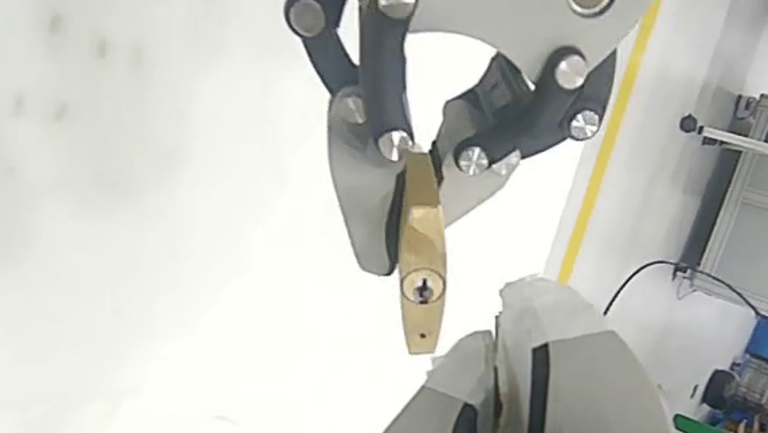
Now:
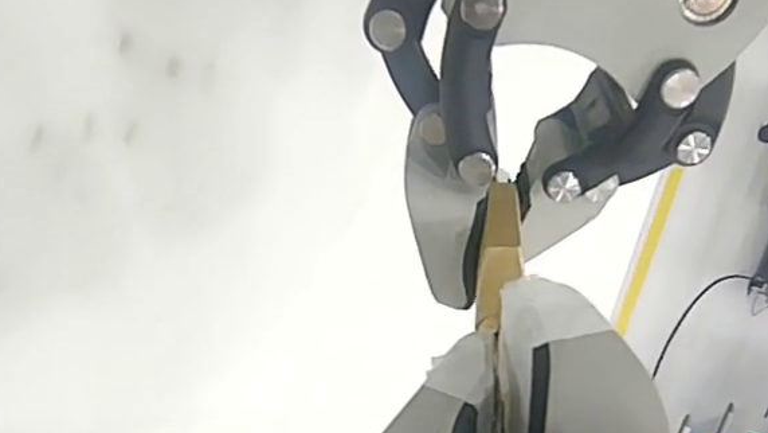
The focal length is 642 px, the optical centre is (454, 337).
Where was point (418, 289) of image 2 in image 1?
[340, 258]
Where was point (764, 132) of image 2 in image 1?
[685, 122]
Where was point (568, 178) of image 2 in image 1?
[476, 152]
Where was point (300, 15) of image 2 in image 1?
[225, 0]
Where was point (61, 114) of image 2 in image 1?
out of view
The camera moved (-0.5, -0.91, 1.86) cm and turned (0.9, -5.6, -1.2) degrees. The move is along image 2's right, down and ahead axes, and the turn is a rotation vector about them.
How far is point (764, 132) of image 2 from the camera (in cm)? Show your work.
In image 1: (685, 122)
Lens distortion: small
With the camera's turn undone = (685, 122) rotated by (-0.9, 5.6, 1.2) degrees = (762, 130)
Shift in x = 762 - 764 = -2 px, too small to triangulate
Depth by eye ≈ 238.6 cm
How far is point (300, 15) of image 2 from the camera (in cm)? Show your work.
In image 1: (225, 0)
Lens distortion: too large to triangulate
Depth by eye ≈ 24.6 cm
